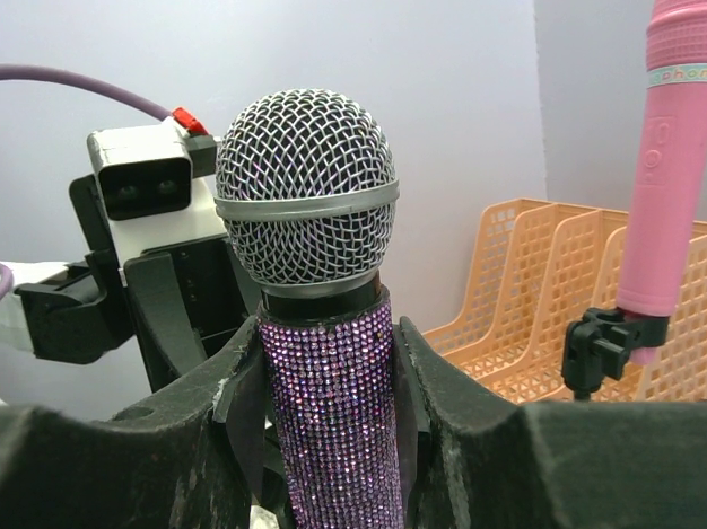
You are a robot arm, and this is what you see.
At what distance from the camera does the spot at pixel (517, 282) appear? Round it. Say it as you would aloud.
sixty-nine centimetres
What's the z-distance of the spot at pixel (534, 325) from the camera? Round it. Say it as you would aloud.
sixty-one centimetres
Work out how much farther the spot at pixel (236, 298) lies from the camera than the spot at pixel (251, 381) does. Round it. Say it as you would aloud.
thirteen centimetres
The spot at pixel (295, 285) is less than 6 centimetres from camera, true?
nope
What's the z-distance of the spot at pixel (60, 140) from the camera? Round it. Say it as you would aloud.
fifty-eight centimetres
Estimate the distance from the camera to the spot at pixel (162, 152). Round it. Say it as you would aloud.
twenty centimetres
